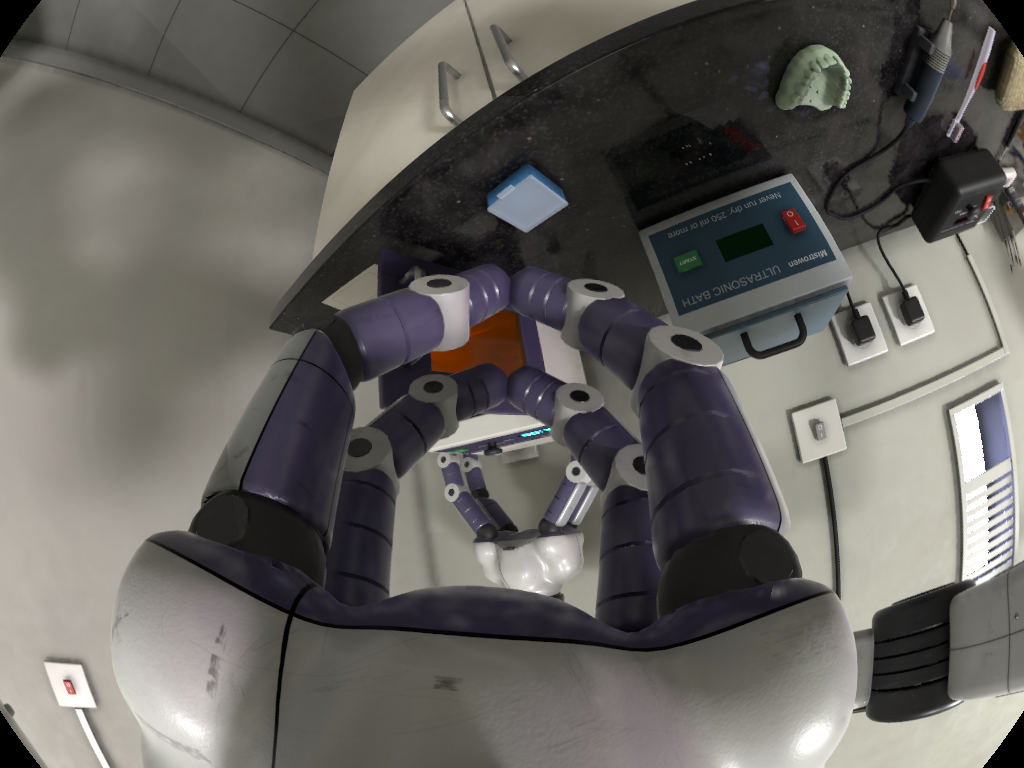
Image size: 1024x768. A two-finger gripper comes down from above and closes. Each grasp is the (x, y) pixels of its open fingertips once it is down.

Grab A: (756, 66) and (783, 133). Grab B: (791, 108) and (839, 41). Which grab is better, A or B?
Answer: B

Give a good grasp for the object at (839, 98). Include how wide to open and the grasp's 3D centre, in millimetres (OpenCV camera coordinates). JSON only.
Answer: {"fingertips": [[781, 115], [838, 48]], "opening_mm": 90, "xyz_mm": [239, -241, 149]}

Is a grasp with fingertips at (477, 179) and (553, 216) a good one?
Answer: Yes

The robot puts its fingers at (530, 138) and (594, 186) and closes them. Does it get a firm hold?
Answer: No

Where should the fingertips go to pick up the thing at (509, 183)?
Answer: [[484, 209], [566, 178]]

